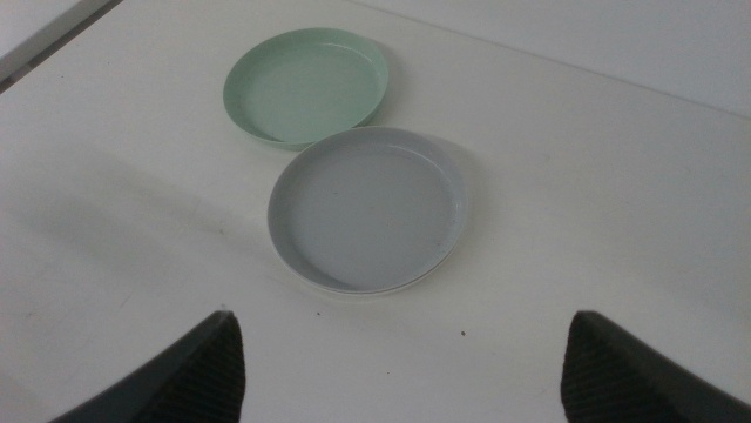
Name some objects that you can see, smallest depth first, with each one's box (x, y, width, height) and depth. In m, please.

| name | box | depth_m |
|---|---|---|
| gray plate | [268, 127, 200, 167] | 0.503 |
| green plate | [223, 28, 165, 121] | 0.603 |

